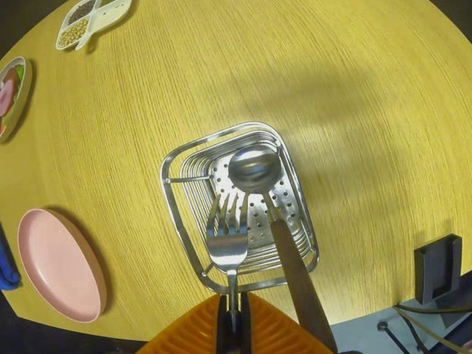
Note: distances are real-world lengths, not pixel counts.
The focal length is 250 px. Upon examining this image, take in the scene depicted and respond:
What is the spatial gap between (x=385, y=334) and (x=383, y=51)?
126.9 cm

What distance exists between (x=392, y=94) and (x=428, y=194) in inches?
4.97

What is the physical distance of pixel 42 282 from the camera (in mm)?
287

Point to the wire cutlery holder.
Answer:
(165,181)

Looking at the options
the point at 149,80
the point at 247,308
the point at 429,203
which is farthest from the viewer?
the point at 149,80

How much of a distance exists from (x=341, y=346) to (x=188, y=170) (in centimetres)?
119.3

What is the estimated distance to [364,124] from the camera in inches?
8.37

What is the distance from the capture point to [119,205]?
0.26 m

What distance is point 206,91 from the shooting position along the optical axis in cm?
24.5

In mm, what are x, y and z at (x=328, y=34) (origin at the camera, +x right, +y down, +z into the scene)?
(104, -189, 217)

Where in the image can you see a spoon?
[255,170]

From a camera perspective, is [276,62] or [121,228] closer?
[276,62]

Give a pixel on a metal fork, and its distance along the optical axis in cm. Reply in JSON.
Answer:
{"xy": [228, 240], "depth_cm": 13.7}

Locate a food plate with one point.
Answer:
(6, 98)

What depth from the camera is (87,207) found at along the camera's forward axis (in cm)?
27.2

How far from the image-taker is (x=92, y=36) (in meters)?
0.28

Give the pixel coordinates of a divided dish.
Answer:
(97, 14)

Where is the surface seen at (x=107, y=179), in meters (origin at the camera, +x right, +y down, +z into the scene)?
(-0.155, 0.001, 0.267)

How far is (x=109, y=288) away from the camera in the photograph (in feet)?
0.86

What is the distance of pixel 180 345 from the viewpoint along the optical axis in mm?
75

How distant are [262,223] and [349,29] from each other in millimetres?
273

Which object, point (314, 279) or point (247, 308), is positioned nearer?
point (247, 308)

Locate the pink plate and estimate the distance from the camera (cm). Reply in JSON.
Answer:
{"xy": [58, 262], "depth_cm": 28.2}
